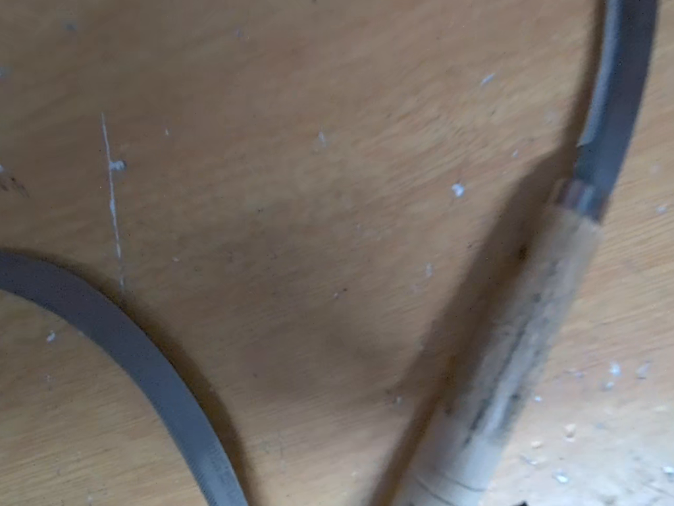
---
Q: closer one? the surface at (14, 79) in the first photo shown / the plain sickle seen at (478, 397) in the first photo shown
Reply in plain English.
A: The plain sickle seen at (478, 397) in the first photo shown, it seems.
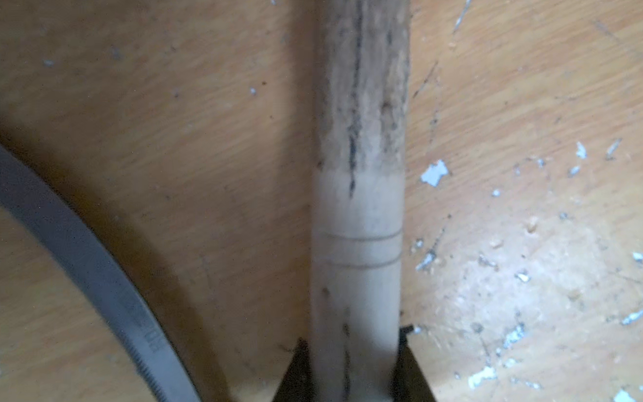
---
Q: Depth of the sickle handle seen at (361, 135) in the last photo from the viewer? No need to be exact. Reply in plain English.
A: Looks like 71 mm.
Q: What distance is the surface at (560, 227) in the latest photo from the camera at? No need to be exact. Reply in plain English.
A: Roughly 91 mm.
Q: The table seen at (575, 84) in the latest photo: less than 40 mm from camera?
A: nope
